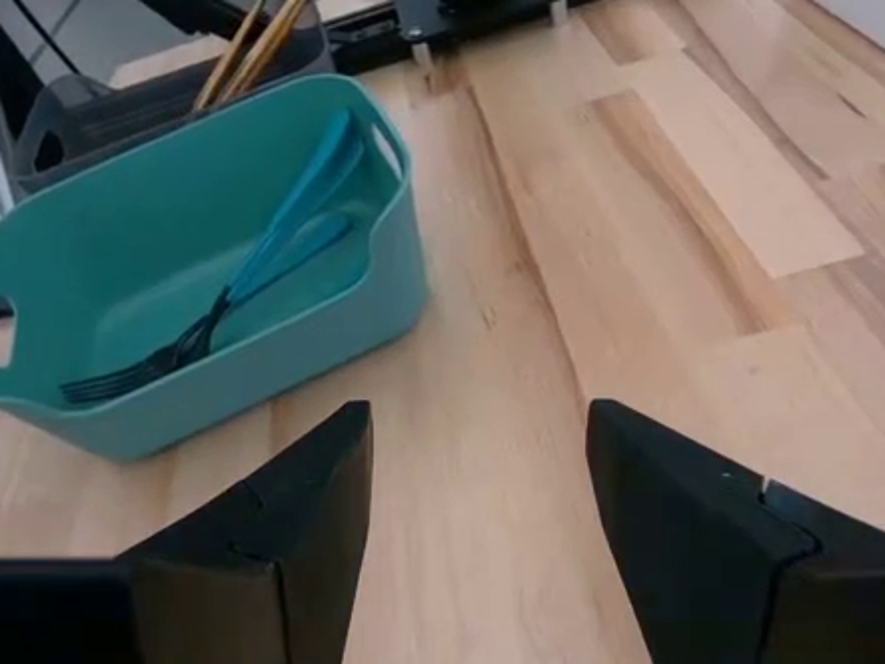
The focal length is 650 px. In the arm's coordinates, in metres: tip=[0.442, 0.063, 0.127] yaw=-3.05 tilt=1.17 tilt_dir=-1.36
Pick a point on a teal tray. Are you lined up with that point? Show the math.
Teal tray: pixel (194, 399)
Where the gripper would land if lowered straight down: below the image
Offset right in the image ≈ -0.139 m
Offset up in the image ≈ 0.104 m
Image right, in the arm's axes = (cos(yaw), sin(yaw)) = (cos(-3.05), sin(-3.05)) = (-0.996, -0.091)
Image up, in the arm's axes = (-sin(yaw), cos(yaw)) = (0.091, -0.996)
Move = offset right * image right + offset up * image up = -0.139 * (-0.996, -0.091) + 0.104 * (0.091, -0.996) = (0.148, -0.091) m
New position = tip + move = (0.442, 0.063) + (0.148, -0.091) = (0.590, -0.028) m
Length of the move = sqrt(0.148^2 + (-0.091)^2) = 0.174 m
Lined up (within 0.02 m)? 0.174 >= 0.02, so no
